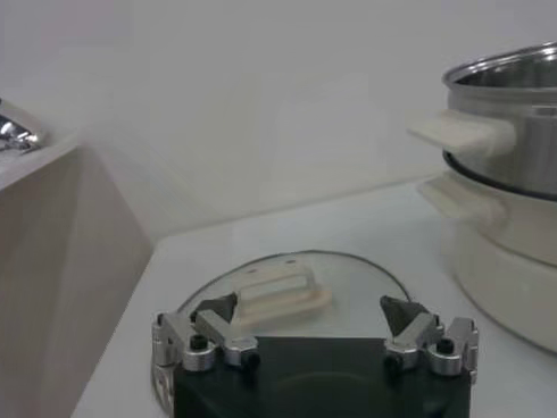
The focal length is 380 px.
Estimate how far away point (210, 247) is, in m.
0.601
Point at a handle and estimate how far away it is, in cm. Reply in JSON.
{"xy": [460, 132], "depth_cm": 26.9}
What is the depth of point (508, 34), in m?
0.598
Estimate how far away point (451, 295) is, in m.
0.399
